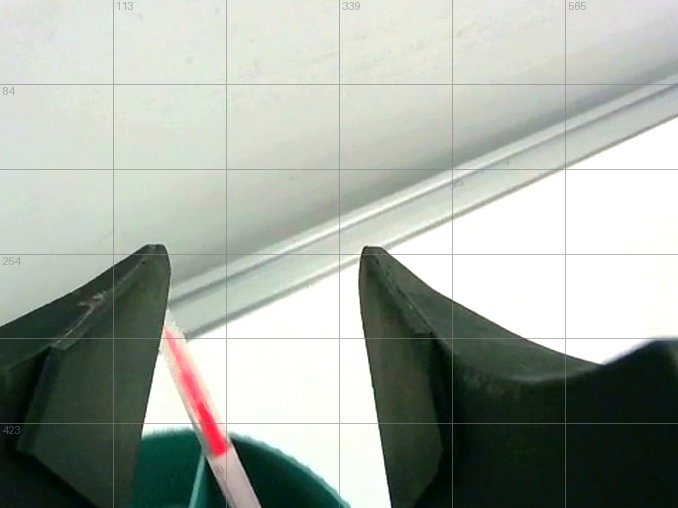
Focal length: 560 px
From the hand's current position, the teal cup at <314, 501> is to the right.
